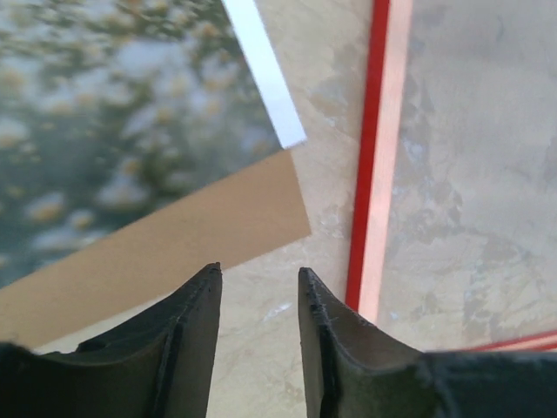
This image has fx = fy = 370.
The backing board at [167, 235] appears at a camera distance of 8.8 in.
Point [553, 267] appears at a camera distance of 13.9 in.
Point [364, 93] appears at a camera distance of 9.7 in.
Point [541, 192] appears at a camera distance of 12.8 in.
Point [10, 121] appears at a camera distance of 7.2 in.
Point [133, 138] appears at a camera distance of 8.0 in.
